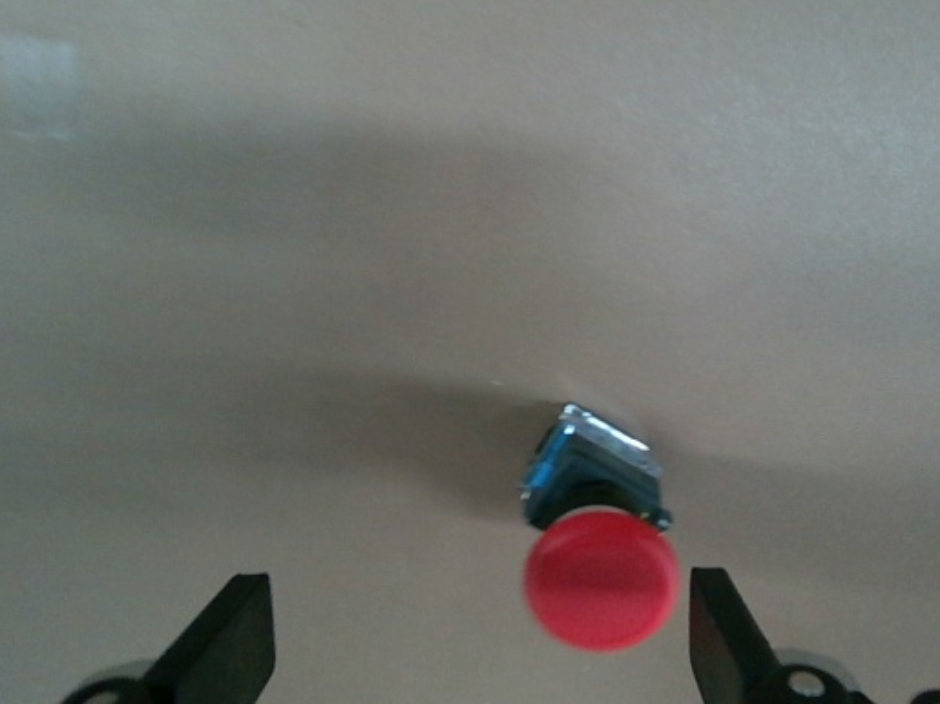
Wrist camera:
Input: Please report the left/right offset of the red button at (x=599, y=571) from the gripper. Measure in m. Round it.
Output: right: 0.03 m
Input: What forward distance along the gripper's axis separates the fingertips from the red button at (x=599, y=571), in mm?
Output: 7 mm
